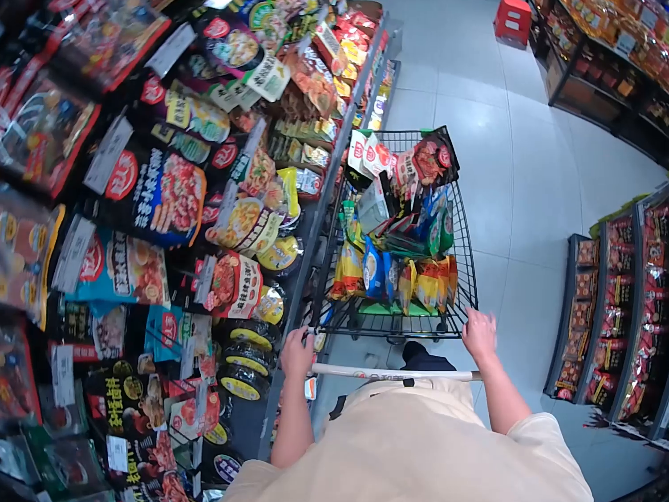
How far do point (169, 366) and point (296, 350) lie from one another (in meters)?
0.396

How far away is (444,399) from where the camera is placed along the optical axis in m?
0.409

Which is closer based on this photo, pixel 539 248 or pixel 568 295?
pixel 568 295

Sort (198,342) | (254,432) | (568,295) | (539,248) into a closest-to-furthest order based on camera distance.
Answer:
(198,342)
(254,432)
(568,295)
(539,248)

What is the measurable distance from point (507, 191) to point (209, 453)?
237.0cm

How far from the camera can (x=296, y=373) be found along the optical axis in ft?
1.923

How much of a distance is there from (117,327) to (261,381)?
56.6 cm

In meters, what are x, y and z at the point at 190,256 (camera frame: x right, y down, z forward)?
(-0.339, 0.012, 0.581)

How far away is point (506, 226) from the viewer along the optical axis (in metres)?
1.529

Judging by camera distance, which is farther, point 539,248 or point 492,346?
point 539,248

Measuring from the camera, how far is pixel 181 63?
440 millimetres

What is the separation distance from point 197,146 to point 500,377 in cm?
83.7

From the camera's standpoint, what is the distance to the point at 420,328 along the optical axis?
4.638ft

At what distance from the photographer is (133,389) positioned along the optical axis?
48.0 cm

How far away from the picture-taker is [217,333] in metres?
0.931

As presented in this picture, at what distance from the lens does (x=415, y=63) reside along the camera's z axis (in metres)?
1.886

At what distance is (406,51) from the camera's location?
1.912 meters

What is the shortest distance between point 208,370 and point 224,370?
12.3 centimetres

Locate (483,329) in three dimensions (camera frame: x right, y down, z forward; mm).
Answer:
(358, 190, 568)

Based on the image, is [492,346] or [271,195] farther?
[271,195]

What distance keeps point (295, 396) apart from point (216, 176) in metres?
0.599

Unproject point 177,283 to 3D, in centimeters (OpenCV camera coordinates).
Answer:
(-38.4, 7.8, 58.8)

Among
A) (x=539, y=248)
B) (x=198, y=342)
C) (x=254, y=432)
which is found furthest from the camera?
(x=539, y=248)
